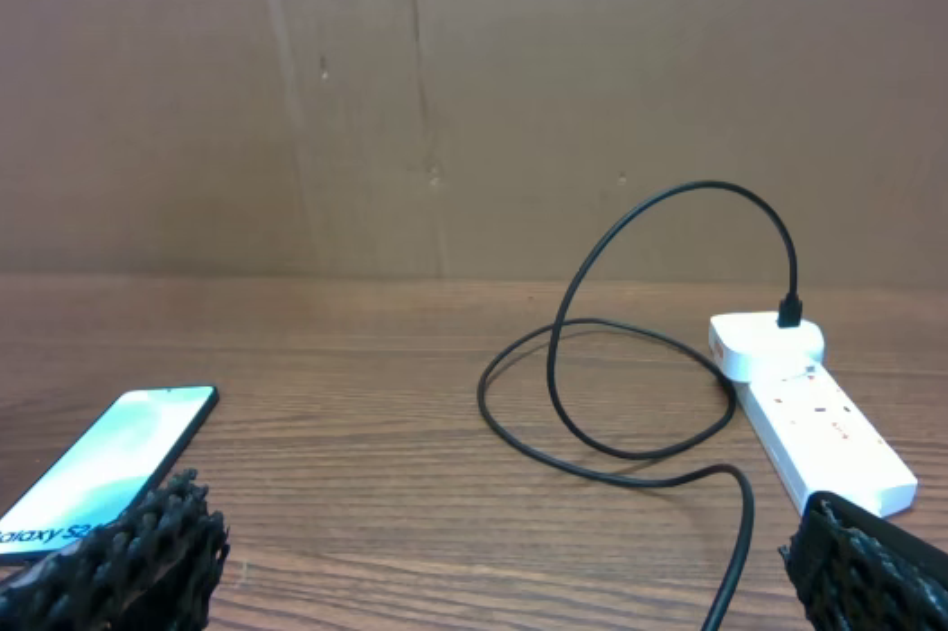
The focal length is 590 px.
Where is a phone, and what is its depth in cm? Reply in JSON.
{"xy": [119, 459], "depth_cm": 37.9}
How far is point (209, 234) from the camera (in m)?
0.672
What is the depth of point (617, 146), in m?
0.564
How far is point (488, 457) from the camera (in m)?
0.381
